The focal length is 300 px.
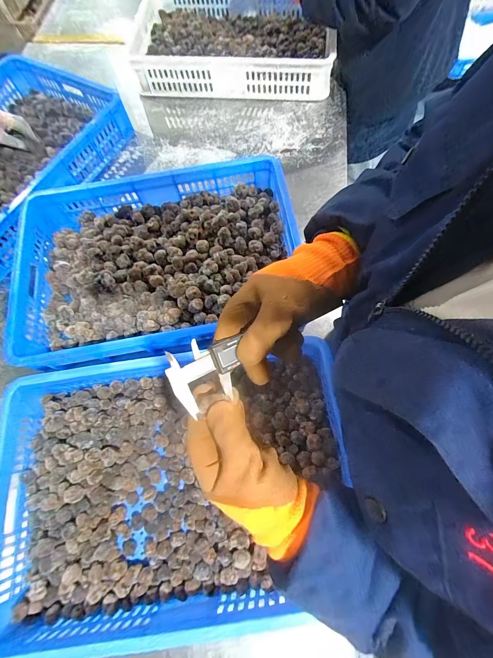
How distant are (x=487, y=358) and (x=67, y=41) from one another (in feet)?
4.723

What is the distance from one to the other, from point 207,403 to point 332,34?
101.7 centimetres

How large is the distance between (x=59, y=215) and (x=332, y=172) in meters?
0.691

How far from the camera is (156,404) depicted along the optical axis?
57.9 cm

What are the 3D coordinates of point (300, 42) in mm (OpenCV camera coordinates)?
(168, -870, 916)

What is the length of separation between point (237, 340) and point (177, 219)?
0.501 m

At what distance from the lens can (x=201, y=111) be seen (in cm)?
88.9

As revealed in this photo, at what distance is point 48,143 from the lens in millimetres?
800

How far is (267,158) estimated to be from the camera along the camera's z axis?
693mm

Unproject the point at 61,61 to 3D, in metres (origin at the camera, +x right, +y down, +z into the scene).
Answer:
(-0.575, -0.838, 0.986)

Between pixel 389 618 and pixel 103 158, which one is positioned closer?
pixel 389 618

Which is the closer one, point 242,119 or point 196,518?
point 196,518

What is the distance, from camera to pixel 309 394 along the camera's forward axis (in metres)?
0.566

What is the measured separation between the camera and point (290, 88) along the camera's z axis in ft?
2.810

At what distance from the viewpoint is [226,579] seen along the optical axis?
46.8cm

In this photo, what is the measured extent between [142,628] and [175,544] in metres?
0.104

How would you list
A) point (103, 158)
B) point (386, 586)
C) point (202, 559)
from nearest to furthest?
point (386, 586)
point (202, 559)
point (103, 158)

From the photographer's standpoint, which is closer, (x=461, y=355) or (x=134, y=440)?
(x=461, y=355)

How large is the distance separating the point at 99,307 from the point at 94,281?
56 millimetres

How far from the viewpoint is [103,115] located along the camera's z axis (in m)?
0.792

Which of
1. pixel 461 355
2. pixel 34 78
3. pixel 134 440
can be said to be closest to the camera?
pixel 461 355

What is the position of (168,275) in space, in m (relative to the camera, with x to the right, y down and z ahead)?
(-0.166, -0.114, 0.659)

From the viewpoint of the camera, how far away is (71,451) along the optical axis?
533 mm
